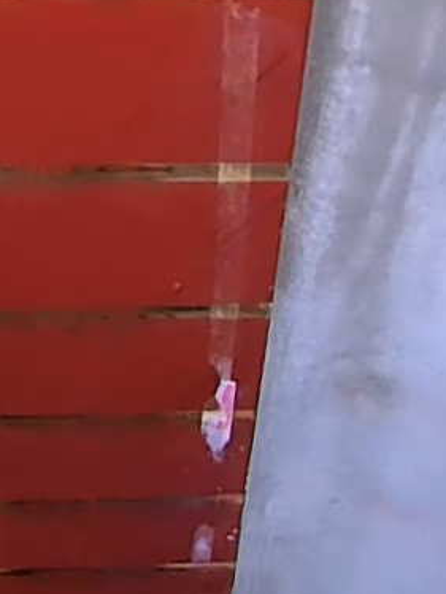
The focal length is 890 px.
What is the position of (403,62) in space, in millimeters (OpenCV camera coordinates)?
(52, -68, 262)

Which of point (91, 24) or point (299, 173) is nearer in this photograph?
point (91, 24)

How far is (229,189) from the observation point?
0.924ft

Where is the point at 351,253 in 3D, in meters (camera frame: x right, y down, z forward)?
(0.044, -0.015, 0.311)

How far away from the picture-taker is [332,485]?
0.411 m

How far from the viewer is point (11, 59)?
24.7 centimetres

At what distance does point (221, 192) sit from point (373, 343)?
0.099m

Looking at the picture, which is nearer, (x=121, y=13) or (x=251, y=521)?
(x=121, y=13)

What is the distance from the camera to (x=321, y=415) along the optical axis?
1.221 ft

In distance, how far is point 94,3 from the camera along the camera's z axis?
0.779 feet

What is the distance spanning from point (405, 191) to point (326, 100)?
0.046m

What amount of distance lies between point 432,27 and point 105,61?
92 millimetres

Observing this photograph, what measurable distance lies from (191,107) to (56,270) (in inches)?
3.15

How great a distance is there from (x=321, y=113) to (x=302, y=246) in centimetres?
5.2

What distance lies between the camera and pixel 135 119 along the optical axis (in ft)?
0.867

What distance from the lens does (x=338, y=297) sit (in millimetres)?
326

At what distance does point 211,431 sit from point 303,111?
15.0 centimetres

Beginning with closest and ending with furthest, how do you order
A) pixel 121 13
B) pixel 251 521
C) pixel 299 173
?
1. pixel 121 13
2. pixel 299 173
3. pixel 251 521

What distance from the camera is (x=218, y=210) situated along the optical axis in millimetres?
286

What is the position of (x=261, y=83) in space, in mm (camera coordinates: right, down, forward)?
(11, -61, 257)

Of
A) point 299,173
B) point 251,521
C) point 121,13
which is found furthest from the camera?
point 251,521

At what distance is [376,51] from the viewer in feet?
0.850
